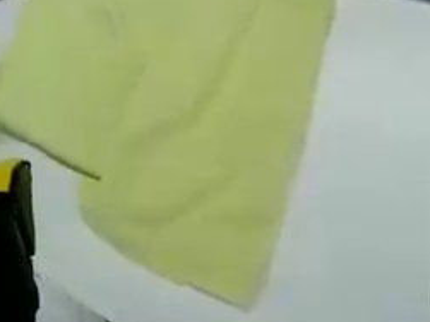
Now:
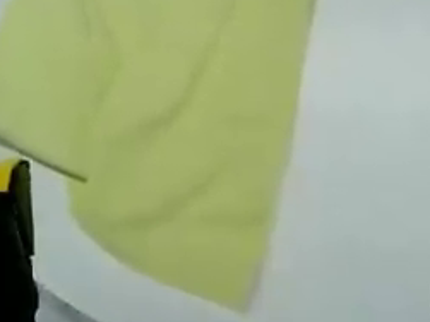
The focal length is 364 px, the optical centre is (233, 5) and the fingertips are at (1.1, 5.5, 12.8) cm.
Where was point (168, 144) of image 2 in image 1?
[182, 146]
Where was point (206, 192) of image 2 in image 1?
[216, 194]
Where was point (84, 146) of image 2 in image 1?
[98, 145]
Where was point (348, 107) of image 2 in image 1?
[360, 118]
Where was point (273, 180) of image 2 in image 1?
[283, 184]
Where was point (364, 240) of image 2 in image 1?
[367, 244]
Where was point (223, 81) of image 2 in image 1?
[240, 88]
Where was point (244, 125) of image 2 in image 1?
[257, 131]
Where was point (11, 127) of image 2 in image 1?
[24, 122]
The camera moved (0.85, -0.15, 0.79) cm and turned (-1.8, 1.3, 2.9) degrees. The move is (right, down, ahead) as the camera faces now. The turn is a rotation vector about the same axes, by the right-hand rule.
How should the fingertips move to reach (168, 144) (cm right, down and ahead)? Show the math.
Match in image 1: (182, 146)
Lens distortion: too large to triangulate
Depth by eye ~ 22.1 cm
Right of the camera ~ -4.2 cm
Down from the camera ~ 9.1 cm
From the fingertips = (right, down, depth) - fingertips = (-4.2, 9.1, 22.1) - (1.1, 5.5, 12.8) = (-5.3, 3.6, 9.3) cm
Between the fingers? no
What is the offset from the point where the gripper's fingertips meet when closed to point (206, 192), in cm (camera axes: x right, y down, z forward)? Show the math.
Match in image 1: (216, 194)
Lens distortion: too large to triangulate
Depth by eye ~ 19.6 cm
Right of the camera ~ -1.6 cm
Down from the camera ~ 11.2 cm
From the fingertips = (right, down, depth) - fingertips = (-1.6, 11.2, 19.6) - (1.1, 5.5, 12.8) = (-2.7, 5.7, 6.8) cm
Between the fingers? no
